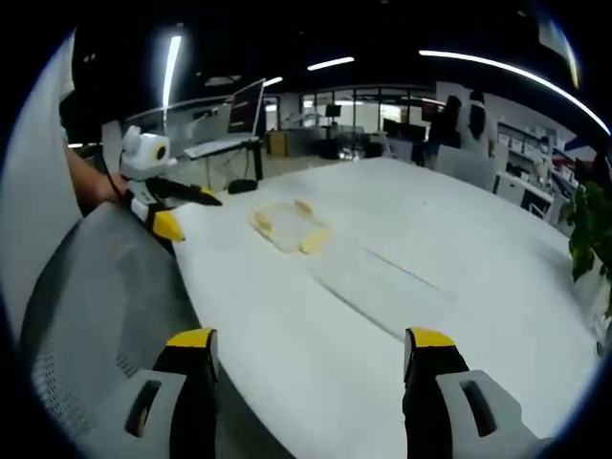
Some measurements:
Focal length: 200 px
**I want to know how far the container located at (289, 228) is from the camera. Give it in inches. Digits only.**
15.8

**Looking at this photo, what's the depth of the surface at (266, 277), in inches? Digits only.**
11.2

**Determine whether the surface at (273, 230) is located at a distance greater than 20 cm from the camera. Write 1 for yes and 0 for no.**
1

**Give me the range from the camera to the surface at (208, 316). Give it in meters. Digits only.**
0.218

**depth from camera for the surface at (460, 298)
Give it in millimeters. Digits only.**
224

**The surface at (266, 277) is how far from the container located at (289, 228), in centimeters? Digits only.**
14.1

